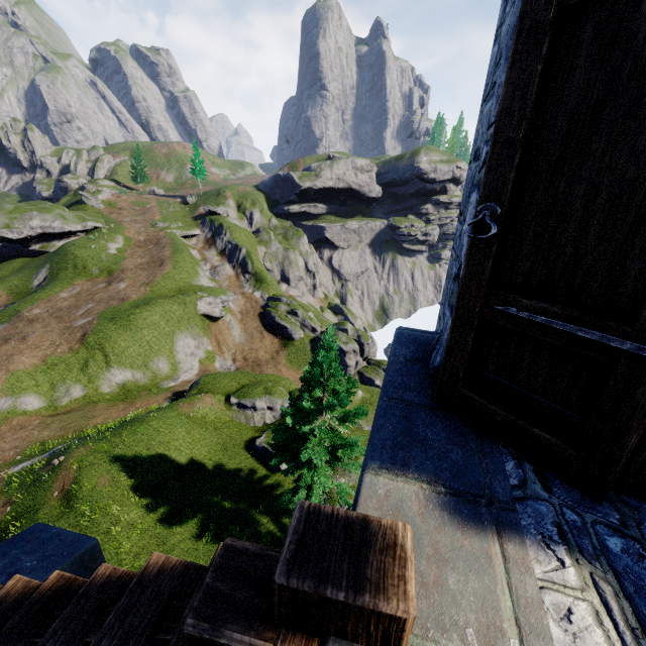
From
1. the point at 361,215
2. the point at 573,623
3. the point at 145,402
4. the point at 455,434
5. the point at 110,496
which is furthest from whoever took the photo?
the point at 361,215

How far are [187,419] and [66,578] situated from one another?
83.6ft

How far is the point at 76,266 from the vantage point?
42.2m

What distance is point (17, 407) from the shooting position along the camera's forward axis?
2625 cm

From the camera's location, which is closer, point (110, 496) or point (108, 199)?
point (110, 496)

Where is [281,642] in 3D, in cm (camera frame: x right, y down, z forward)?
(-11, 87, 88)

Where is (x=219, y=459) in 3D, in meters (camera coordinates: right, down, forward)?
(-7.26, 9.60, 22.67)

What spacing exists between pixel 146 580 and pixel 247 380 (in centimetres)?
2975

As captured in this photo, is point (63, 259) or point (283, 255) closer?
point (63, 259)

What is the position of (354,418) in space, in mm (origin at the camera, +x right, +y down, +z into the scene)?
(1583, 4748, 16078)

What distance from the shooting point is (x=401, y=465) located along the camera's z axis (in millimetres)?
1420

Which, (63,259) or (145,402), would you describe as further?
(63,259)

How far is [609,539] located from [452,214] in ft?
285

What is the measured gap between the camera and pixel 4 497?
62.4 feet

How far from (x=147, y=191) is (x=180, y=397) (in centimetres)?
6031

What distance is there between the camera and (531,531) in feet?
3.86

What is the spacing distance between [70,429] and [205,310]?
685 inches

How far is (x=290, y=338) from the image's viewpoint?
4281 cm

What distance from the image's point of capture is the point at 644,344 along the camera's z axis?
109cm

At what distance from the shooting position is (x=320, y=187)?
68812 mm

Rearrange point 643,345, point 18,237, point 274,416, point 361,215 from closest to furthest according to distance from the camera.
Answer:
point 643,345 → point 274,416 → point 18,237 → point 361,215

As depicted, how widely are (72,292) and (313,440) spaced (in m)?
38.4

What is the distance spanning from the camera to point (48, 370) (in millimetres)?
29094
